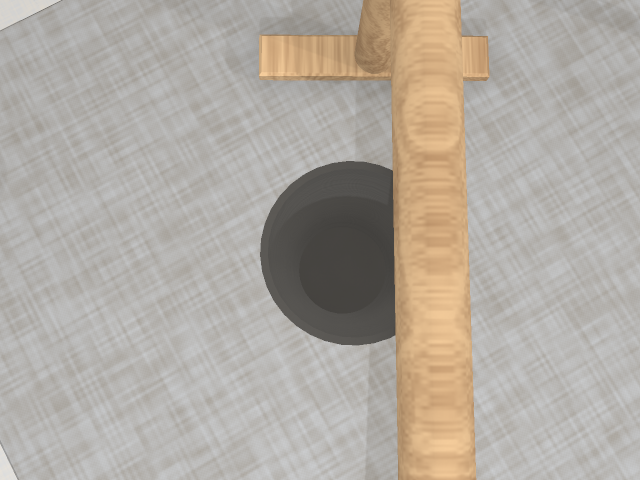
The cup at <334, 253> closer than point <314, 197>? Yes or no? No.
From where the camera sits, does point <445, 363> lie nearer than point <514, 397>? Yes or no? Yes.
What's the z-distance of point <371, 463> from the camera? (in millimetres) Roughly 427 millimeters.
